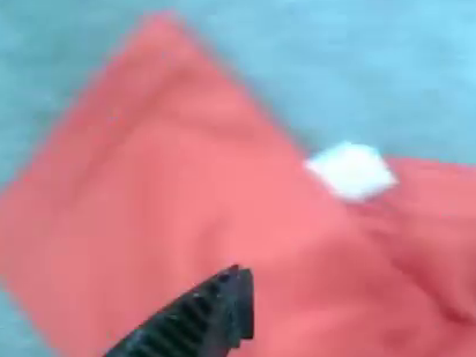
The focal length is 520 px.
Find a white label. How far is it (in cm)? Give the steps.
Pixel: (352, 169)
Edge pixels: (327, 186), (380, 154)
Apparent span = sqrt((380 - 327)^2 + (186 - 154)^2) = 62 px
Physical span: about 2.1 cm
Depth = focal length * physical span / apparent span = 520 * 2.1 / 62 = 17.6 cm
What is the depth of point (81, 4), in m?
0.16
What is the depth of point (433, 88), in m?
0.17
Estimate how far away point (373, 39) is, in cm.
16.1
